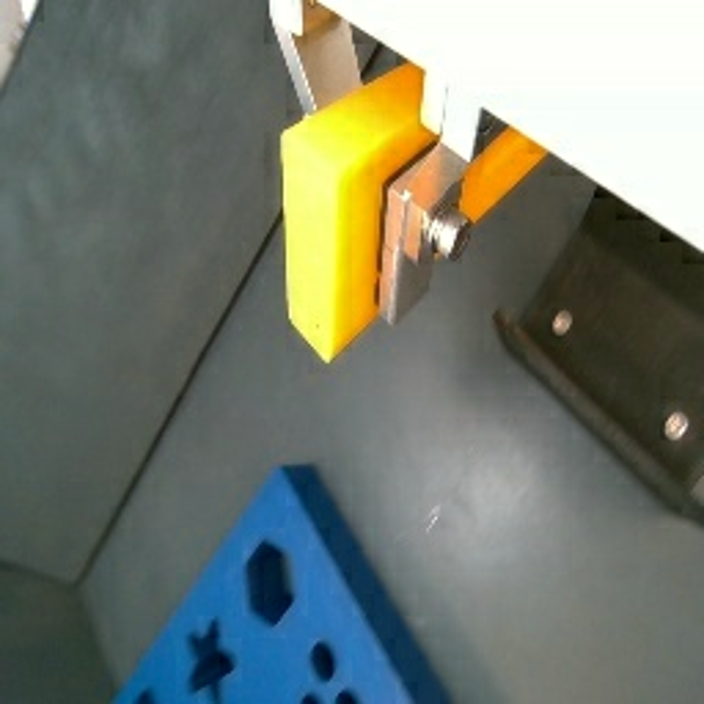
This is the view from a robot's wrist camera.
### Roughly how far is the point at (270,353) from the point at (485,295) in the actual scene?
18.6 centimetres

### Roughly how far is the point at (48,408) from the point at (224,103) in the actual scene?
26.3 centimetres

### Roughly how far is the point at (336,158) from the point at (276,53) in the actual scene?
29.3 centimetres

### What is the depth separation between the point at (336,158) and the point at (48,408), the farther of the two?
28.8 centimetres

